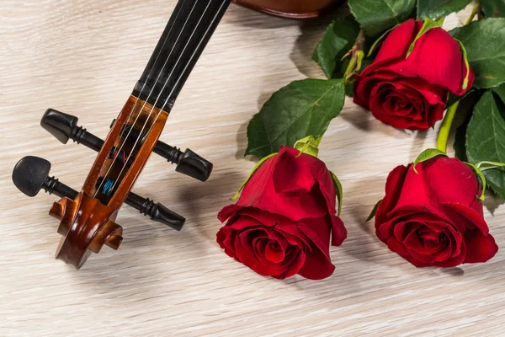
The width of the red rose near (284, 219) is 6.8 cm.
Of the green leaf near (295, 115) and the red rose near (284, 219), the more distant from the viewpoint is the green leaf.
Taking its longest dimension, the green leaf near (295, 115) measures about 7.0 cm.
